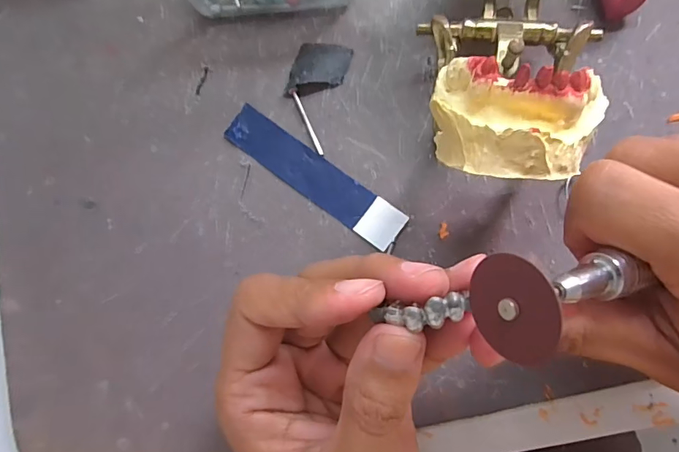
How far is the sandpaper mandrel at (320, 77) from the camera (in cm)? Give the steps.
Endpoints: (350, 48), (318, 155)
True span ≈ 5.6 cm
Apparent span = √((350 − 318)² + (155 − 48)²) = 112 px
Focal length ≈ 440 px
Distance from the camera = focal length × true span ÷ apparent span = 440 × 5.6 ÷ 112 = 22.0 cm
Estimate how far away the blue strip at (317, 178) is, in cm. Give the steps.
Endpoints: (233, 118), (397, 237)
True span ≈ 10.0 cm
Apparent span = √((397 − 233)² + (237 − 118)²) = 203 px
Distance from the camera = focal length × true span ÷ apparent span = 440 × 10.0 ÷ 203 = 21.7 cm
